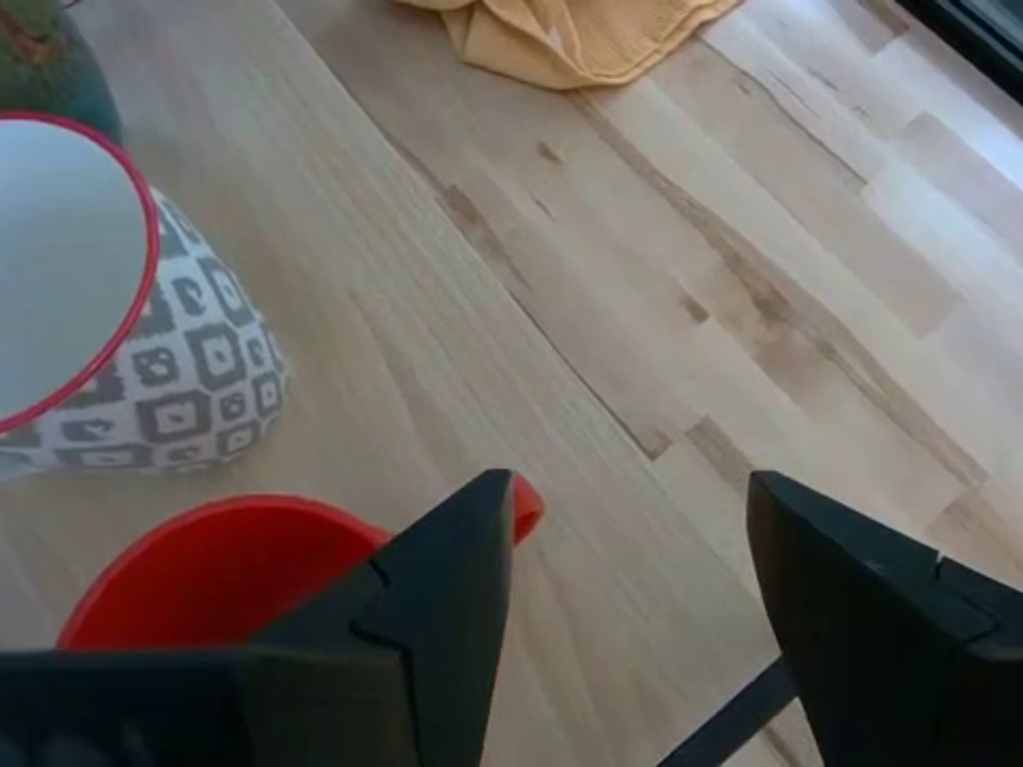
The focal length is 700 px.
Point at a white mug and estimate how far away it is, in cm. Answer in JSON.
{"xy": [96, 361], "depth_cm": 15.5}
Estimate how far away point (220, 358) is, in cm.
20.0
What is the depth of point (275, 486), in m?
0.253
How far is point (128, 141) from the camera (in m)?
0.293
